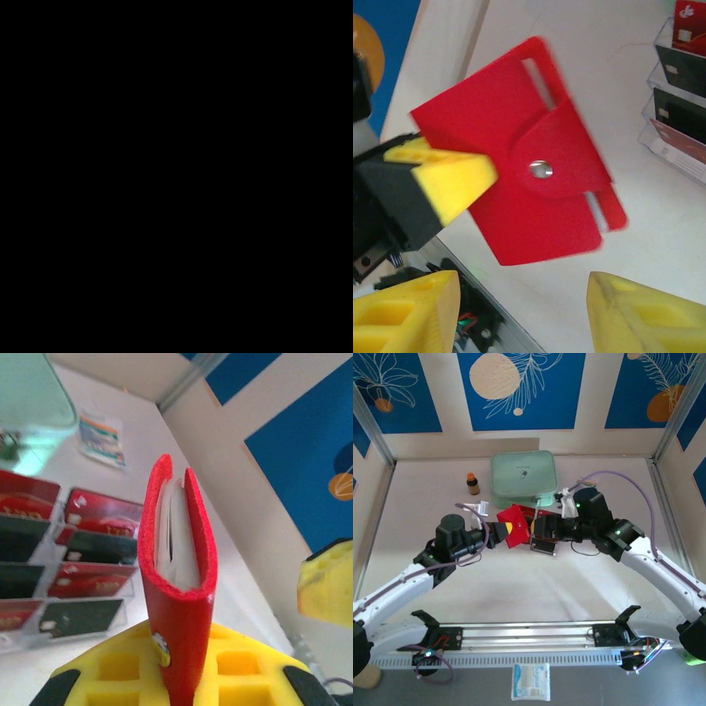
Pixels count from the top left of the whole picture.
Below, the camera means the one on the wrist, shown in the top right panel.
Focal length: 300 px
Which ways, and how much each, should the gripper shift so its fingertips land on the small metal snap at (539, 170)? -> 0.8 cm to the right, 1.0 cm up, 6.4 cm forward
